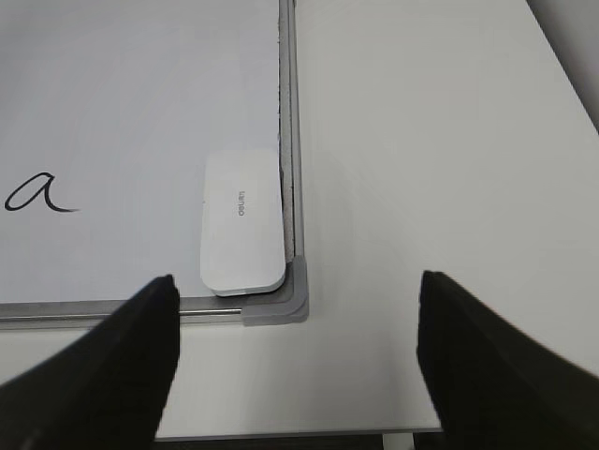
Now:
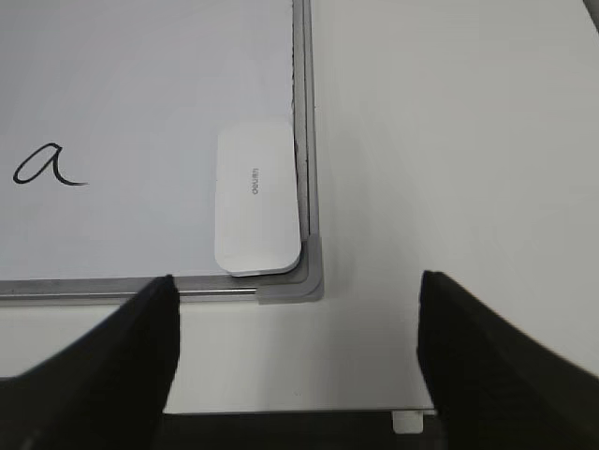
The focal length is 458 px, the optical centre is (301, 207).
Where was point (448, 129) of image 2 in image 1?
[428, 158]
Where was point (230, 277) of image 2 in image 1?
[216, 297]
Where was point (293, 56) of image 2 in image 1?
[280, 93]
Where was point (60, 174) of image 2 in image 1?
[51, 202]
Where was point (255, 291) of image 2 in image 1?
[240, 310]
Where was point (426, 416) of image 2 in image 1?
[413, 436]
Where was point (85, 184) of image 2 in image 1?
[76, 210]
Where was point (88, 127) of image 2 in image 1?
[80, 157]
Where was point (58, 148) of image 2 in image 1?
[50, 177]
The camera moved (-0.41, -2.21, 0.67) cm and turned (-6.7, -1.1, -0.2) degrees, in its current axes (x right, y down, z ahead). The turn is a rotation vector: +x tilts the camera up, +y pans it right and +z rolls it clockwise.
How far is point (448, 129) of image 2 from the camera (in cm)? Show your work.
Match in image 1: (428, 158)
Lens distortion: small
Corrected for the turn = (428, 158) rotated by (6.7, 1.1, 0.2) degrees = (440, 103)
Disparity in y = 103 − 129 = -26 px
Pixels from centre = 103 − 207 = -104 px
Depth = (focal length × move down − pixels from centre × move ahead) / disparity = (458 × (-2.21) − (-104) × 0.67) / (-26) = (-1012.18 − (-69.68)) / (-26) = -942.5 / (-26) = 36.2 cm
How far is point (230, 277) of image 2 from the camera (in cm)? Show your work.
Match in image 1: (216, 297)
Lens distortion: small
Corrected for the turn = (216, 297) rotated by (6.7, 1.1, 0.2) degrees = (226, 242)
Disparity in y = 242 − 277 = -35 px
Pixels from centre = 242 − 207 = 35 px
Depth = (focal length × move down − pixels from centre × move ahead) / disparity = (458 × (-2.21) − 35 × 0.67) / (-35) = (-1012.18 − 23.45) / (-35) = -1035.63 / (-35) = 29.6 cm
